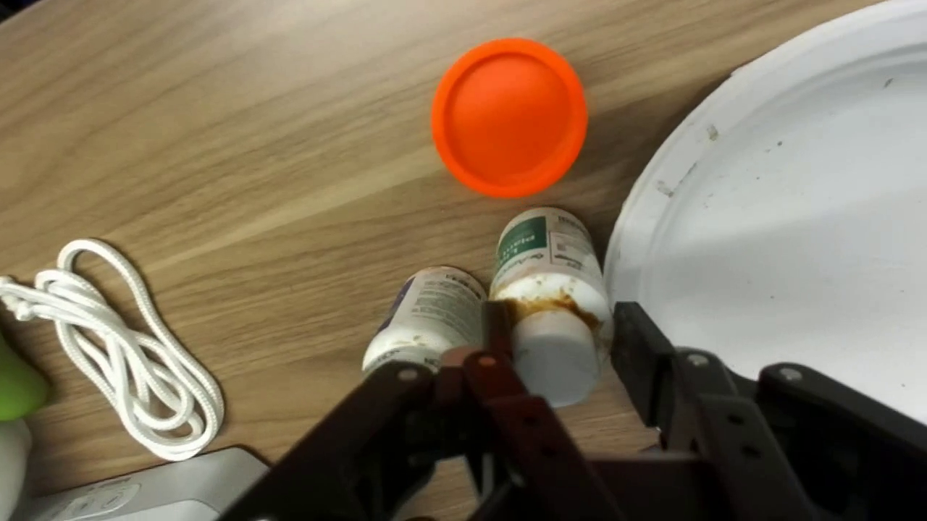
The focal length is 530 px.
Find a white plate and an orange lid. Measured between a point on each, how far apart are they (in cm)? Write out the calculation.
White plate: at (768, 257), depth ≈ 23.1 cm
Orange lid: at (510, 118), depth ≈ 17.5 cm
Offset in the image plane ≈ 12.5 cm
Depth offset = 23.1 - 17.5 = 5.6 cm
Straight-line distance = √(offset in the image plane² + depth offset²) = √(12.5² + 5.6²) = 13.7 cm
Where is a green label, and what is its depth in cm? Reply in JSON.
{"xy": [526, 237], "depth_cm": 19.8}
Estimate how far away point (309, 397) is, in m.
0.307
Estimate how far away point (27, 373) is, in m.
0.318
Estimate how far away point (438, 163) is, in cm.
23.7
